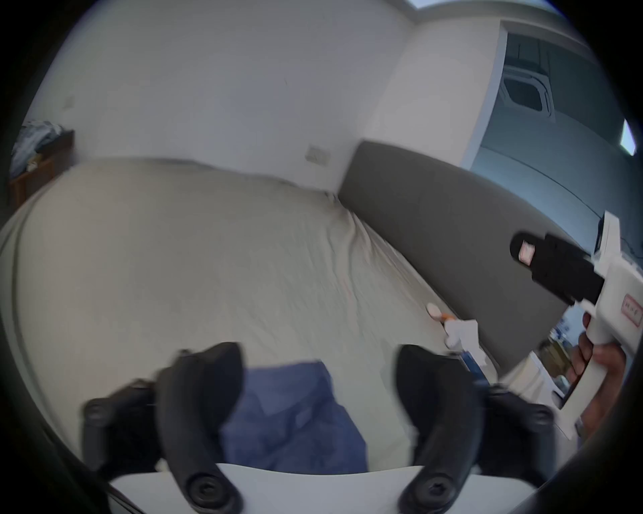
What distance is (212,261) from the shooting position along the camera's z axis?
1.267ft

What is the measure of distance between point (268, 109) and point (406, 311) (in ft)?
4.310

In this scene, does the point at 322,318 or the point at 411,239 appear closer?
the point at 322,318

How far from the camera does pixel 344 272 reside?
56.7 centimetres

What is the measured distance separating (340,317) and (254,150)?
1.170 metres

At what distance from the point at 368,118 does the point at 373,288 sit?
131.0 centimetres

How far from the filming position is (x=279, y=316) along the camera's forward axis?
347 millimetres

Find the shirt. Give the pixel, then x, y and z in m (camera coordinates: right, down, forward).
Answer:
(292, 414), at (-0.038, 0.204, 0.192)

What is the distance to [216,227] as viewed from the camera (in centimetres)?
50.0

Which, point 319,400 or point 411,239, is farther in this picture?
point 411,239

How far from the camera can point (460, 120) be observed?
61.0 cm

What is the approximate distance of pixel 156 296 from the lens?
0.250 meters

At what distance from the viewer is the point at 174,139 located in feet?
2.628

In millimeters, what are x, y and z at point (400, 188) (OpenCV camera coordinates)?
(404, -359, 893)

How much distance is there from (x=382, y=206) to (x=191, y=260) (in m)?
0.945

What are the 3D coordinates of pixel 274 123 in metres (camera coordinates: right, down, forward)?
(-0.303, -0.864, 1.008)

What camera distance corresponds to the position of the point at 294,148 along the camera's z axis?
1.155 meters

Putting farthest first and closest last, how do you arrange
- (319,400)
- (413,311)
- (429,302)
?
(429,302)
(413,311)
(319,400)
